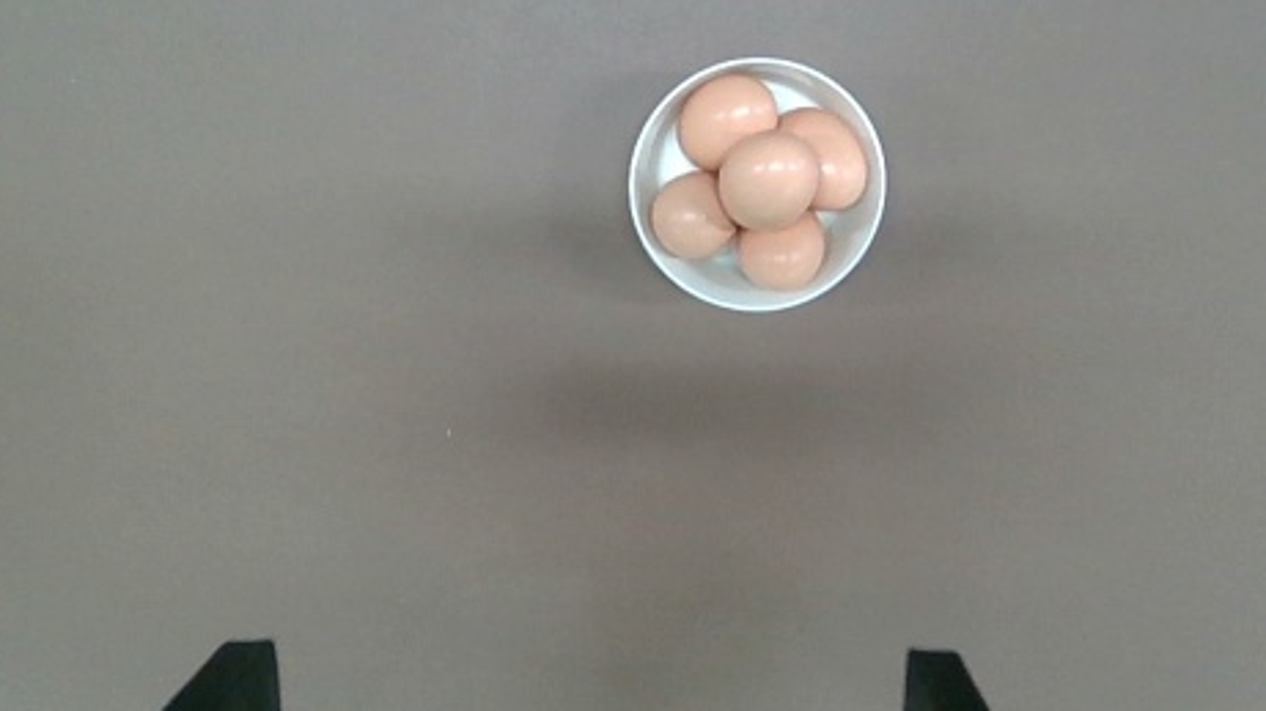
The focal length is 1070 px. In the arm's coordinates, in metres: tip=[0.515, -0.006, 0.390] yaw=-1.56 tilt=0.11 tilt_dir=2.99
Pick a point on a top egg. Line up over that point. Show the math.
Top egg: at (767, 179)
Going straight down, the gripper lands at: (654, 248)
Offset right in the picture: about 0.051 m
Offset up in the picture: about 0.034 m
Picture right, in the arm's axes = (cos(yaw), sin(yaw)) = (cos(-1.56), sin(-1.56)) = (0.011, -1.000)
Picture up, in the arm's axes = (-sin(yaw), cos(yaw)) = (1.000, 0.011)
Move = offset right * picture right + offset up * picture up = 0.051 * (0.011, -1.000) + 0.034 * (1.000, 0.011) = (0.035, -0.051) m
New position = tip + move = (0.515, -0.006) + (0.035, -0.051) = (0.550, -0.057) m
Length of the move = sqrt(0.035^2 + (-0.051)^2) = 0.062 m
Lined up before moving (within 0.02 m)? 0.062 >= 0.02, so no
